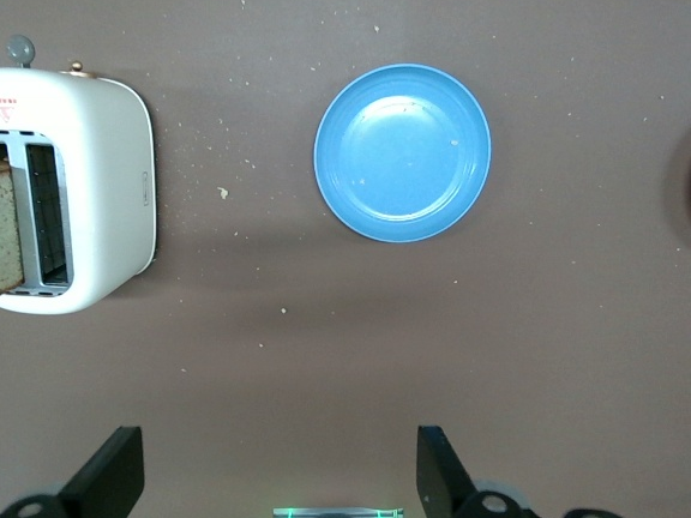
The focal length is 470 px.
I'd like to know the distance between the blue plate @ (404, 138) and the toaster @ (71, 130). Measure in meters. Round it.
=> Roughly 0.34 m.
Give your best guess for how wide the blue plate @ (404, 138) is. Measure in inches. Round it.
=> I'd estimate 8 in.
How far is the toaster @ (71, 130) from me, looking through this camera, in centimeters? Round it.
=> 39 cm or so.
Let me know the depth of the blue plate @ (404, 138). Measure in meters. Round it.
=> I'd estimate 0.53 m.
